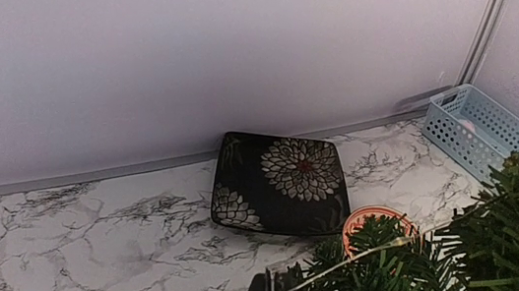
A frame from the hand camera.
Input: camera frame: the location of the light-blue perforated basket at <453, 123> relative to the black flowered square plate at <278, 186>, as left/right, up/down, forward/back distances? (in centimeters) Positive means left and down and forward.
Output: -35.7, -9.1, +10.6
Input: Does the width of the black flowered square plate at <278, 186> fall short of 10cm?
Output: nope
